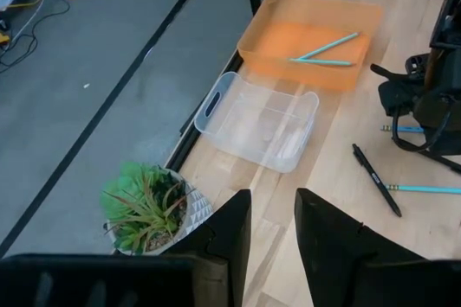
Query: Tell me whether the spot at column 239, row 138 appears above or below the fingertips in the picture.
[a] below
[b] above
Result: b
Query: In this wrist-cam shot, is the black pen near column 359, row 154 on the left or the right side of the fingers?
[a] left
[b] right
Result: b
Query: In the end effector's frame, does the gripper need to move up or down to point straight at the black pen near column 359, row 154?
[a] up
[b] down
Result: b
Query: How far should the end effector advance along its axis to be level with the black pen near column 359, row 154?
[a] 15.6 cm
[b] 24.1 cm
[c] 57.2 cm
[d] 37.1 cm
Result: d
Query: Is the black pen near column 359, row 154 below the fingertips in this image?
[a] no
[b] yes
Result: a
